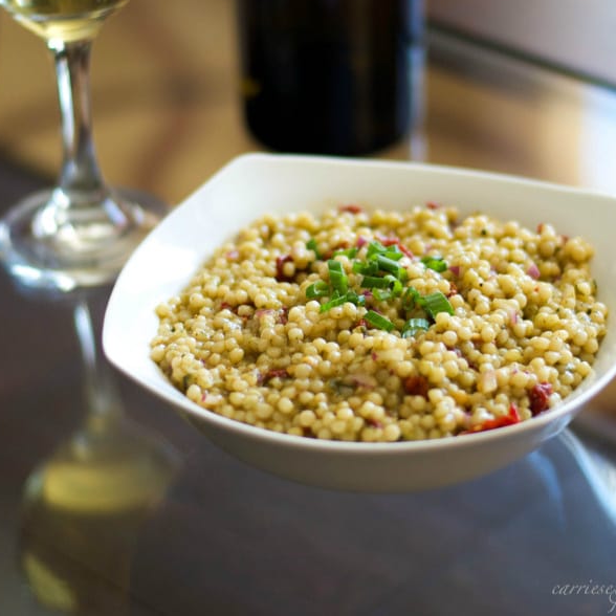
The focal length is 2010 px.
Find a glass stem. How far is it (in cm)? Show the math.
Location: (77, 125)
Endpoints: (70, 42), (83, 204)
Size in the image = sqrt((83 - 70)**2 + (204 - 42)**2) = 163 px
Physical size ~ 6.5 cm
Depth = focal length * physical size / size in the image = 2010 * 6.5 / 163 = 80.2 cm
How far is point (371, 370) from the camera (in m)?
0.655
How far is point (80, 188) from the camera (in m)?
0.814
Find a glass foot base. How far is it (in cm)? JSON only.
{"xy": [72, 238], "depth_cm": 80.8}
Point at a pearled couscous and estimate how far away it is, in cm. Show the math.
Location: (385, 324)
Endpoints: (157, 333), (606, 314)
Size in the image = sqrt((606 - 157)**2 + (333 - 314)**2) = 449 px
Physical size ~ 15.2 cm
Depth = focal length * physical size / size in the image = 2010 * 15.2 / 449 = 68.0 cm
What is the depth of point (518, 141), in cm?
87.1
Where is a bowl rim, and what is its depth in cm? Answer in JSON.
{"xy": [427, 443], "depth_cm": 62.2}
